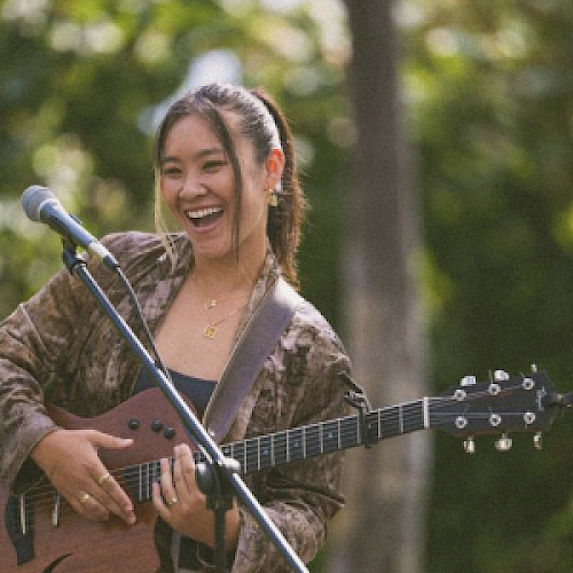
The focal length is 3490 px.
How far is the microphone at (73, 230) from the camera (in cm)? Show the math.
Edges: (28, 186), (111, 268)
True size across the line of sight: about 27.8 cm
Size in the image = sqrt((111 - 28)^2 + (268 - 186)^2) = 117 px
Distance from the camera = focal length * true size / size in the image = 3490 * 27.8 / 117 = 829.2 cm
